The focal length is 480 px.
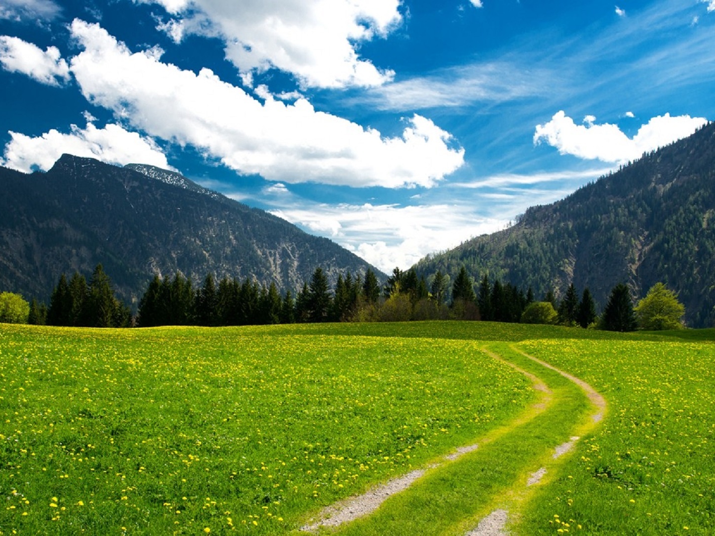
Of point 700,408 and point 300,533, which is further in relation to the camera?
point 700,408

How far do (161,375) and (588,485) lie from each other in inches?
912

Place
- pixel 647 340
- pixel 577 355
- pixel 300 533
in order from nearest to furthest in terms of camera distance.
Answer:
pixel 300 533 < pixel 577 355 < pixel 647 340

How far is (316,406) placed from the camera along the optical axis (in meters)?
26.0

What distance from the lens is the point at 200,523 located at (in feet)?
41.6

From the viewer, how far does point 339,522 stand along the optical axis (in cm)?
1367

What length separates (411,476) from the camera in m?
17.6

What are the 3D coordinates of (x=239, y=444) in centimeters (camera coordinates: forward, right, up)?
(1887, -471, -703)

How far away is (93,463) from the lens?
50.9 feet

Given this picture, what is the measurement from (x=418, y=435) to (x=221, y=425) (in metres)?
8.92

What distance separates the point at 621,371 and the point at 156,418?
38.4 m

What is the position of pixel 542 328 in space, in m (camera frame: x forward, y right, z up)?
(81.01, 30.15, -10.07)

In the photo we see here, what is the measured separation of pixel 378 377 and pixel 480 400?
8022 millimetres

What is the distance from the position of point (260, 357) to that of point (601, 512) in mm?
30391

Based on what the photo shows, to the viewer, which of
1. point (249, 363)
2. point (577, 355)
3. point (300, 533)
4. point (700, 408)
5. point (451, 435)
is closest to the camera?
point (300, 533)

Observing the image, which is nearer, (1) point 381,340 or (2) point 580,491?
(2) point 580,491

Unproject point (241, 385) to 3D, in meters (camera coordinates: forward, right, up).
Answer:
(29.18, -7.12, -7.21)

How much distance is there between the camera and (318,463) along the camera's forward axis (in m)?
17.9

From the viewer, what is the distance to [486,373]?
39.6m

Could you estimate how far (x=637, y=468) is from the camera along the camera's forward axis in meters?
18.9

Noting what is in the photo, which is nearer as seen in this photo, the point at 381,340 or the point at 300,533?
the point at 300,533

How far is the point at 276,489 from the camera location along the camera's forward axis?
50.1ft

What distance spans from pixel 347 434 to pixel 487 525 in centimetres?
849
